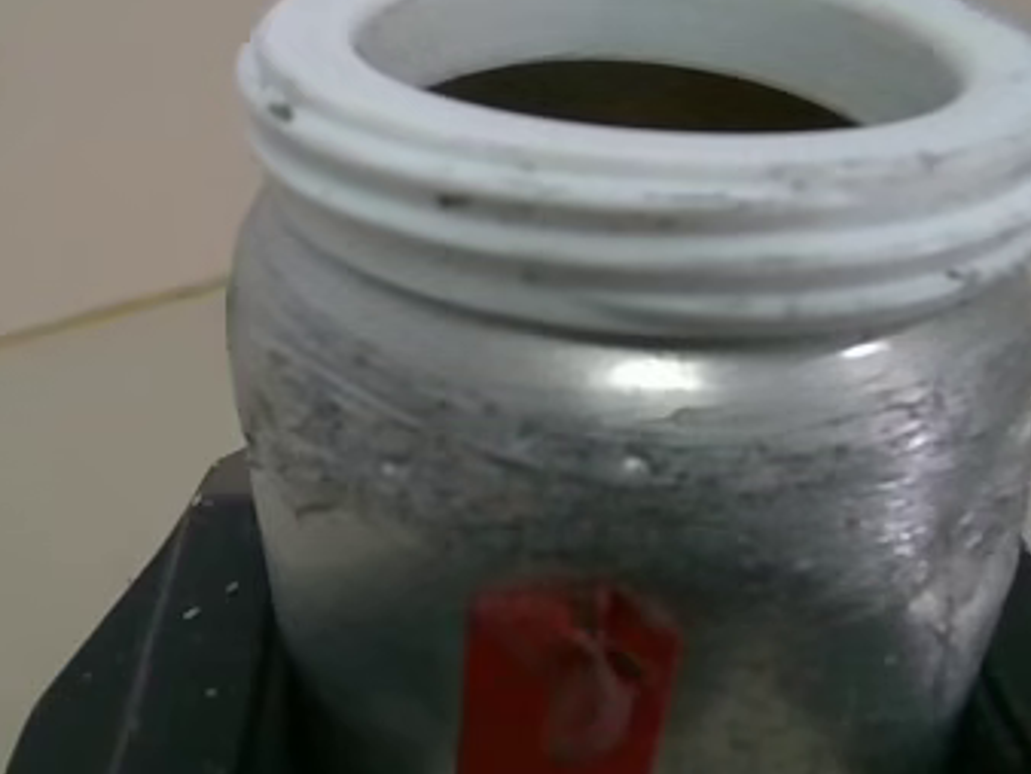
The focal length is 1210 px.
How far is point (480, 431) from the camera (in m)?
0.05
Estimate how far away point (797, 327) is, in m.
0.05
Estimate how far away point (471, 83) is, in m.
0.07
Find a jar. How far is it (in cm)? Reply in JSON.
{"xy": [632, 291], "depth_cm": 5.0}
